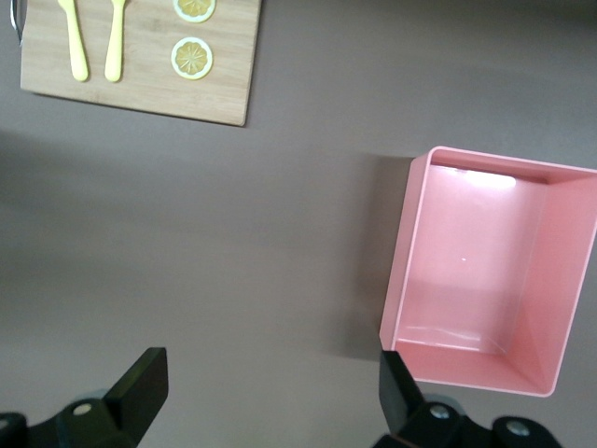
How far does the camera sit from pixel [437, 361]? 556 millimetres
What's the camera depth reading for pixel [356, 339]? 603 millimetres
Tell which is farther away: pixel [551, 329] or pixel [329, 395]. Pixel [329, 395]
